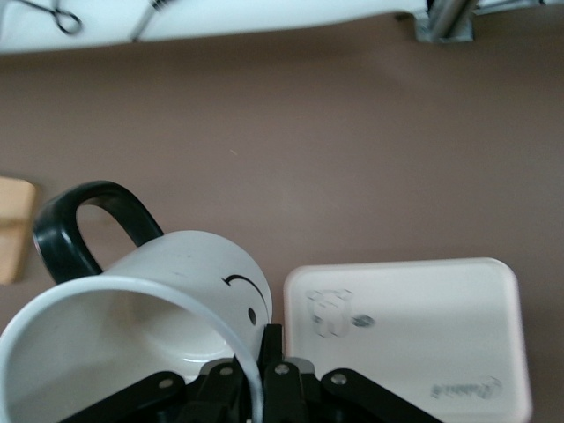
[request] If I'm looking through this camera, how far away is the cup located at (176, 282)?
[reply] 0.117 metres.
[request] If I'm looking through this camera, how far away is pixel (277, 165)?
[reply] 0.505 metres.
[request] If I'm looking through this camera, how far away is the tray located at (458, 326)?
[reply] 0.458 metres.
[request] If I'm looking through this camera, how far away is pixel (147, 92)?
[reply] 0.537 metres.
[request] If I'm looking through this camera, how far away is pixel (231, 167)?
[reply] 0.511 metres.
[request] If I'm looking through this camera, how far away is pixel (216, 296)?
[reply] 0.125 metres.
